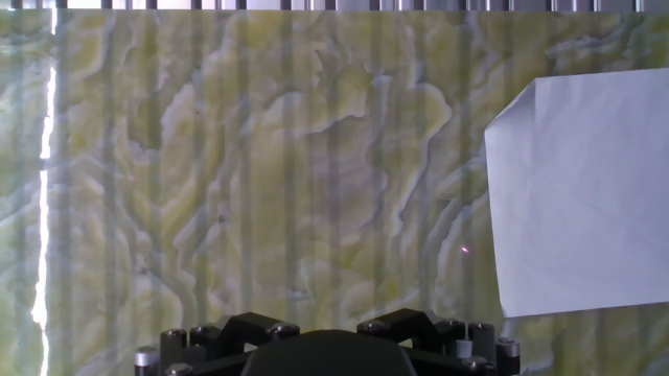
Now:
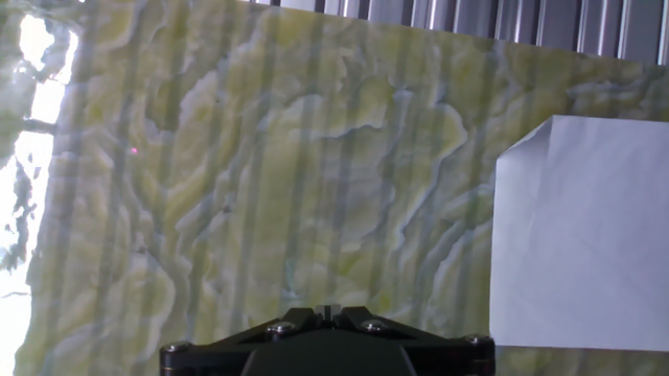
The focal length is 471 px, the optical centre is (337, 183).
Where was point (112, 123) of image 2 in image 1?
[97, 150]
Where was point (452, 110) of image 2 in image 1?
[432, 88]
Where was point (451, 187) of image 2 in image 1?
[442, 165]
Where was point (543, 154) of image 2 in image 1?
[530, 118]
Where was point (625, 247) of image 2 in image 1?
[627, 201]
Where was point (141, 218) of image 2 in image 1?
[139, 240]
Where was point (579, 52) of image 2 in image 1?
[554, 11]
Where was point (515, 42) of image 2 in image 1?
[487, 10]
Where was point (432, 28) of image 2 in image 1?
[401, 9]
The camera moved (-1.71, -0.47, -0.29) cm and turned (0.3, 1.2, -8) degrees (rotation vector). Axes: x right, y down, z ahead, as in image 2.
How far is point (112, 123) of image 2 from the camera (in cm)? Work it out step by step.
Match in image 1: (97, 150)
Lens distortion: small
Without the rotation = (97, 150) rotated by (-0.3, -1.2, 8) degrees = (91, 118)
Shift in x = 91 - 112 = -21 px
Pixels from centre = 91 - 337 = -246 px
Depth = (focal length * move right - pixels from centre * move ahead) / shift = (471 * (-1.71) - (-246) * (-0.29)) / (-21) = (-805.41 - 71.34) / (-21) = -876.75 / (-21) = 41.8 cm
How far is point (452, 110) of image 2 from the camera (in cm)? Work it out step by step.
Match in image 1: (432, 88)
Lens distortion: small
Without the rotation = (432, 88) rotated by (-0.3, -1.2, 8) degrees = (434, 104)
Shift in x = 434 - 452 = -18 px
Pixels from centre = 434 - 337 = 97 px
Depth = (focal length * move right - pixels from centre * move ahead) / shift = (471 * (-1.71) - 97 * (-0.29)) / (-18) = (-805.41 - (-28.13)) / (-18) = -777.28 / (-18) = 43.2 cm
